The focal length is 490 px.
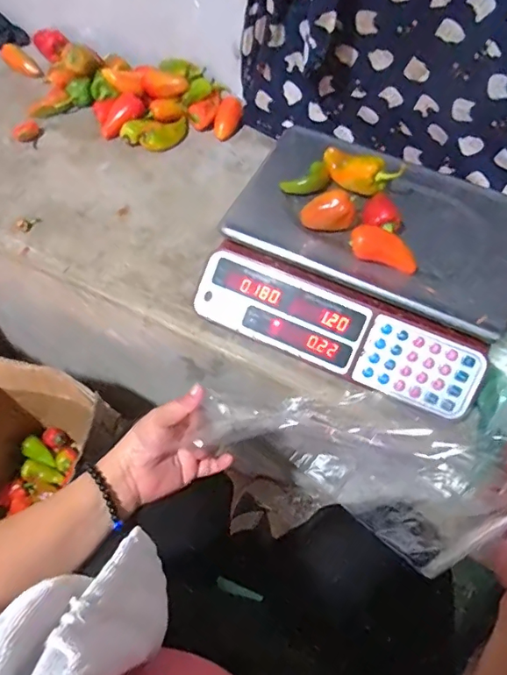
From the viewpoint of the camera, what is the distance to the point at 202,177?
78.9cm

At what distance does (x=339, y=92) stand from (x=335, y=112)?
33 mm

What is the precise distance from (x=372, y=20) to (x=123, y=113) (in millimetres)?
407

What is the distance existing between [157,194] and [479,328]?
0.507 m

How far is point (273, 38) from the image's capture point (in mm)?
682

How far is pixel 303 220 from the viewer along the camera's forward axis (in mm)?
584

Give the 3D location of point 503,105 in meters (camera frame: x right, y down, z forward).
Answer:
(0.325, -0.301, 0.640)

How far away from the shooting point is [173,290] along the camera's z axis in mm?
678

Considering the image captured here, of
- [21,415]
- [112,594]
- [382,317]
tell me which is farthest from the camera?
[21,415]

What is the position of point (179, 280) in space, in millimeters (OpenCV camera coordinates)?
(-103, -80, 688)

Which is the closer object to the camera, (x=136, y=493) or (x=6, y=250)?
(x=136, y=493)

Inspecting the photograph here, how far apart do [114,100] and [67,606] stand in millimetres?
803

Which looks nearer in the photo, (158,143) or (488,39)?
(488,39)

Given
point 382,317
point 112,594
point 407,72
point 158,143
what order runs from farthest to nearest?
1. point 158,143
2. point 407,72
3. point 382,317
4. point 112,594

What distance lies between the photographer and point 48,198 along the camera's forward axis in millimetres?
749

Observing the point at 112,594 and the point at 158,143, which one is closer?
the point at 112,594

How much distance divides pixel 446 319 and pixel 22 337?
85.4cm

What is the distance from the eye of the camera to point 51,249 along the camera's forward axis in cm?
70.3

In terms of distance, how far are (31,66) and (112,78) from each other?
194 millimetres

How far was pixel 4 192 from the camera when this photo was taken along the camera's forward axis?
0.746 meters

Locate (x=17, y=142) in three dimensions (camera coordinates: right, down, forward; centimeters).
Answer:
(-38.5, -31.8, 80.3)

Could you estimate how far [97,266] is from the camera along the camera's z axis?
0.686 meters

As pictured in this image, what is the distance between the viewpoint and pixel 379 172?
592 millimetres
